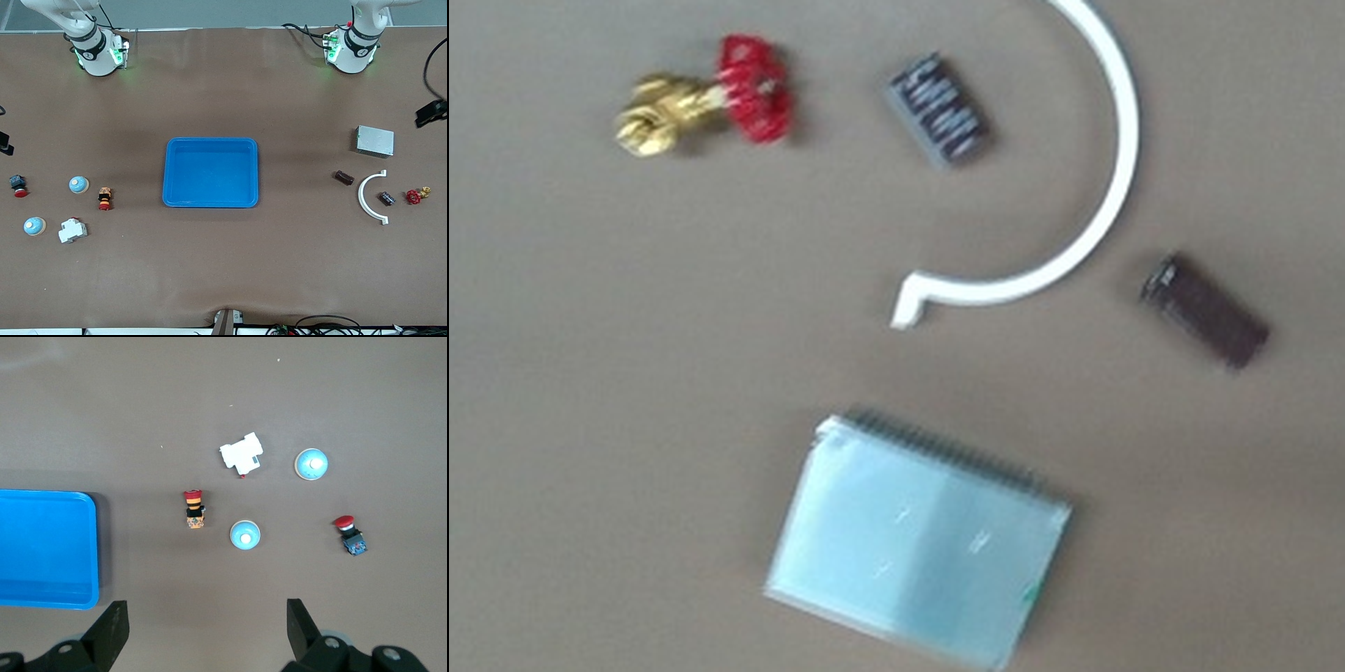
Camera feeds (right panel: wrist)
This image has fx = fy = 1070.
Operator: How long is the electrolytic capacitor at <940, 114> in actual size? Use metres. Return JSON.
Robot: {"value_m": 0.053}
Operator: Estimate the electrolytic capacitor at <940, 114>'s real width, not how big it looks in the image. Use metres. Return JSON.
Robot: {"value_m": 0.035}
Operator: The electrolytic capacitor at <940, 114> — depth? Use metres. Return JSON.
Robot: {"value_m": 0.504}
